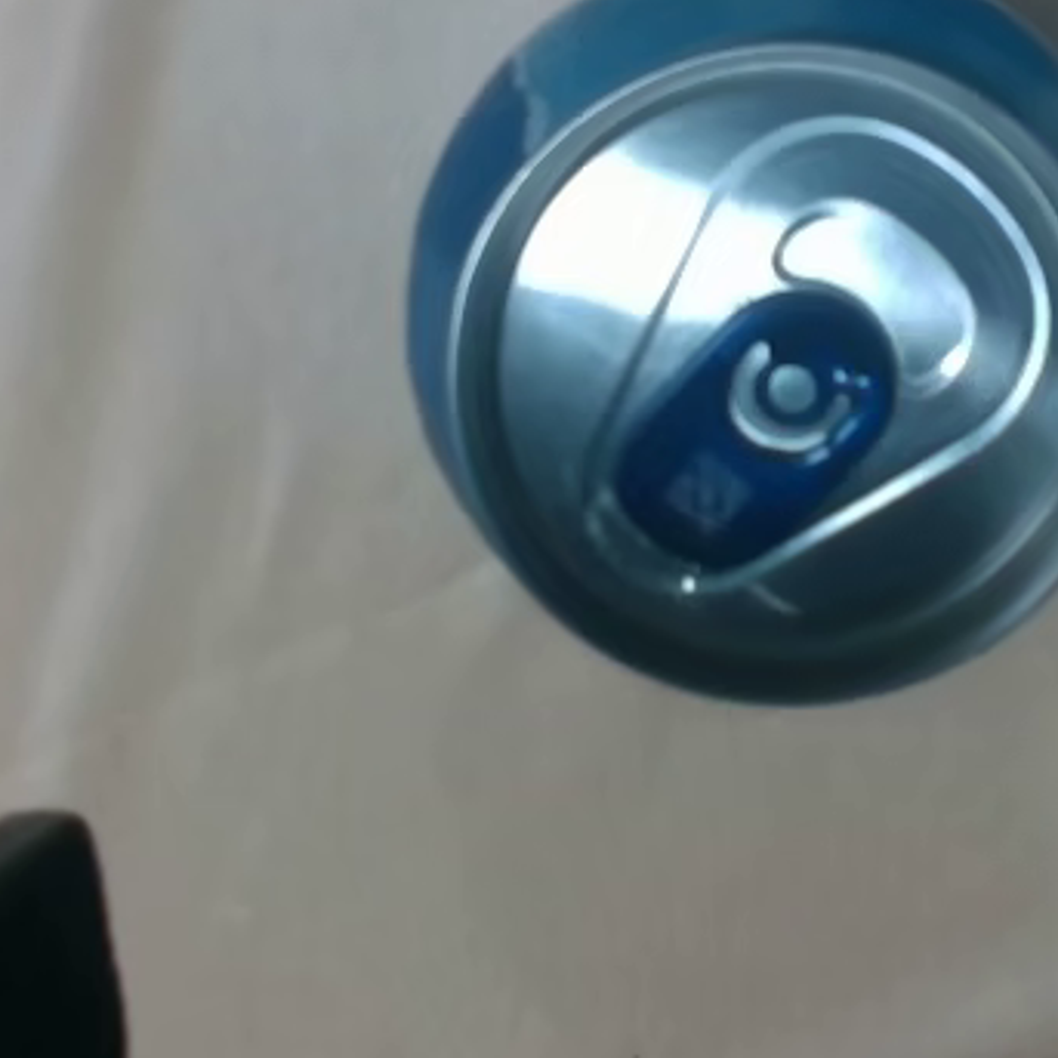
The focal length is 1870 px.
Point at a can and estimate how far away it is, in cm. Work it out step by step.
Position in the image: (785, 291)
Opposite edges: (518, 48), (1055, 585)
Size in the image = √((1055 - 518)² + (585 - 48)²) = 759 px
Physical size ≈ 6.4 cm
Distance from the camera = focal length × physical size / size in the image = 1870 × 6.4 / 759 = 15.8 cm
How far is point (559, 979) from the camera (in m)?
0.360
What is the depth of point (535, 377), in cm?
15.4
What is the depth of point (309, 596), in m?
0.333
